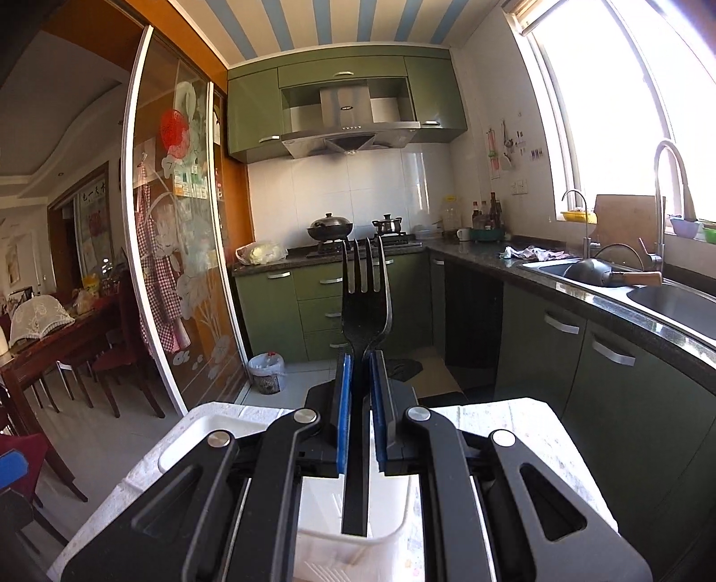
Question: Give the depth of the point at x=563, y=273 relative to the camera. Measure in centimeters.
Answer: about 73.9 cm

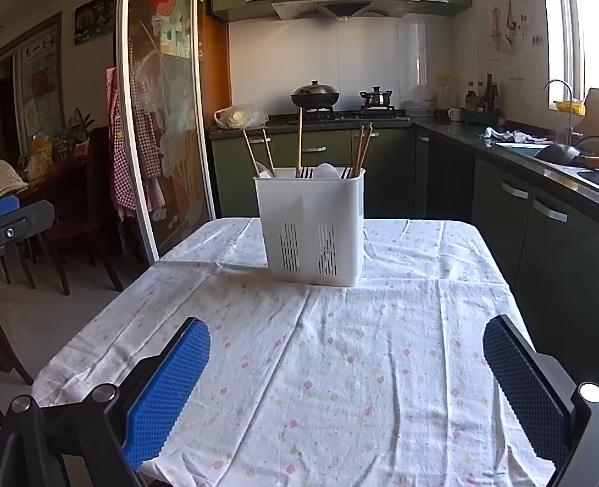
Question: Give the depth of the point at x=93, y=215 relative to the camera. Measure in centimeters.
Answer: about 171.5 cm

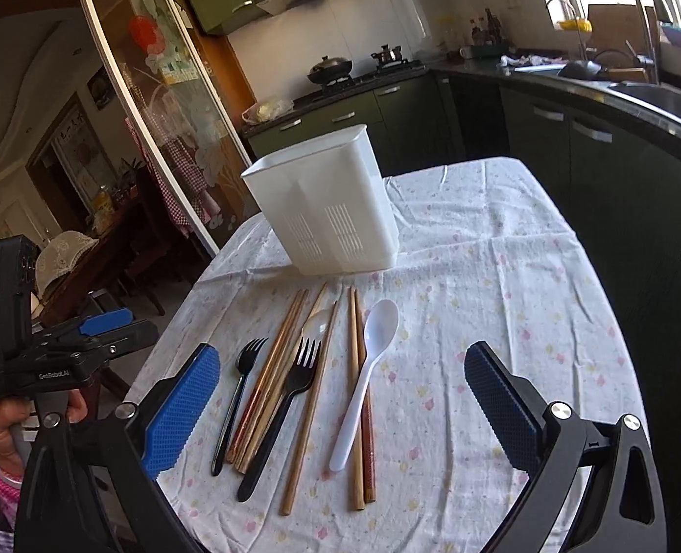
Question: Give the depth of the table at x=512, y=334 relative to the camera. Measure in centimeters.
Answer: about 22.4 cm

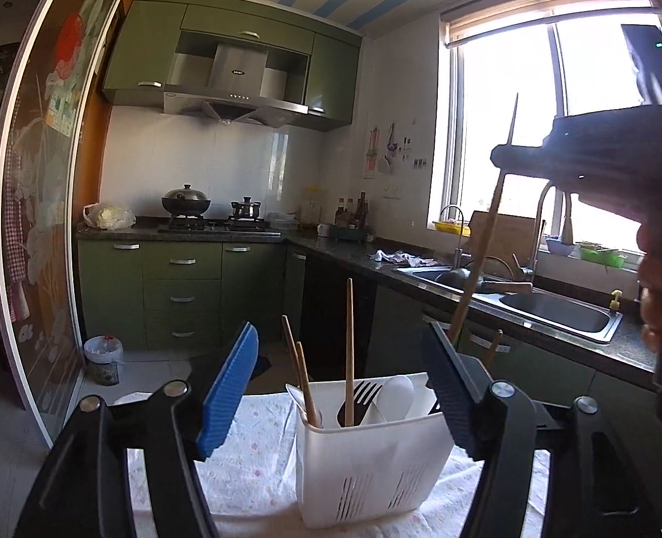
Question: Give the depth of the cloth at x=250, y=470 relative to the camera. Measure in centimeters.
Answer: about 30.3 cm

